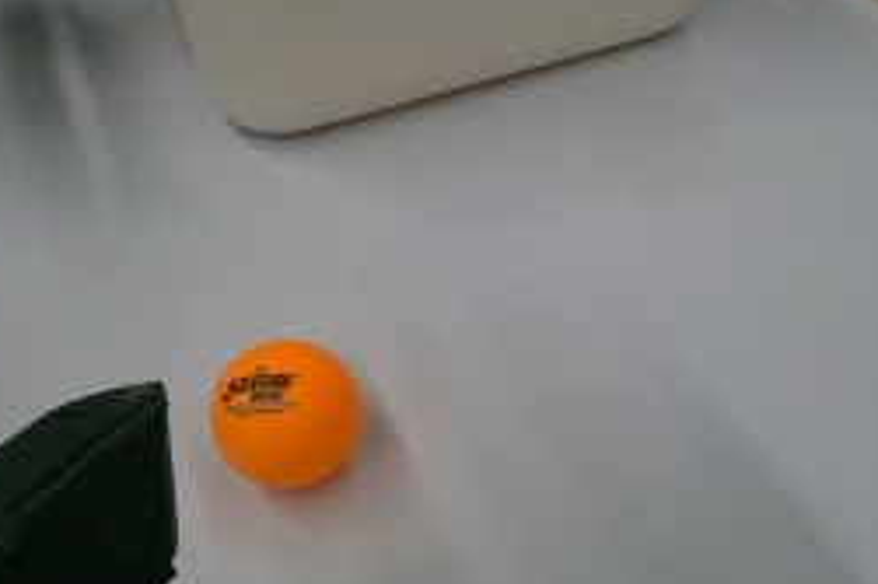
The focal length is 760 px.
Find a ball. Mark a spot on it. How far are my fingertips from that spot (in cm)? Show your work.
Where the fingertips would meet: at (524, 393), depth: about 11.2 cm
Ball: at (288, 410), depth: about 18.9 cm
Ahead = object depth - fingertip depth = 18.9 - 11.2 = 7.7 cm
Right of the fingertips: about -5.2 cm
Down from the fingertips: about 0.9 cm
Straight-line distance = sqrt(ahead^2 + right^2 + down^2) = sqrt(7.7^2 + (-5.2)^2 + 0.9^2) = 9.3 cm
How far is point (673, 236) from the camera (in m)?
0.28
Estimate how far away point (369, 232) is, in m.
0.28
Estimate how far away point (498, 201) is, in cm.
29.5
